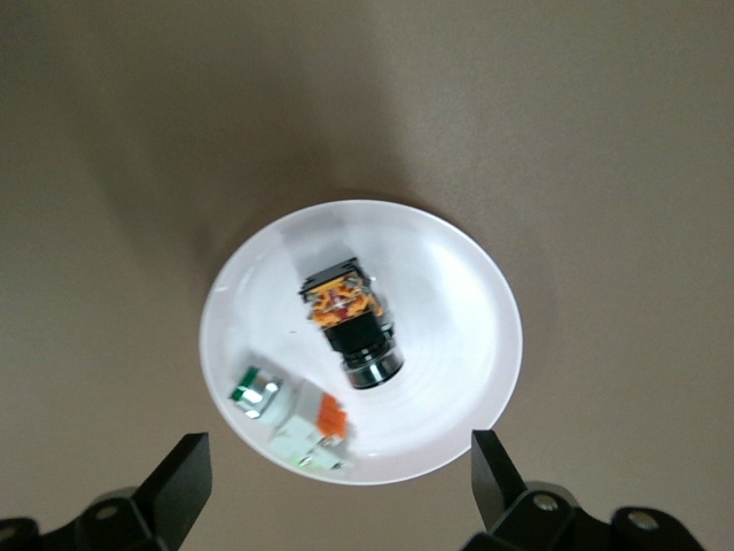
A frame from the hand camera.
the pink plate at 460,286 camera range ... 254 mm
camera range to point 668,444 ... 297 mm
sensor-to-point 312,466 distance ... 281 mm
point 56,398 depth estimate ... 289 mm
point 481,138 observed depth ... 233 mm
distance from the pink plate at 460,286 to point 481,138 ... 81 mm
measured distance point 184,488 to point 312,466 ... 165 mm
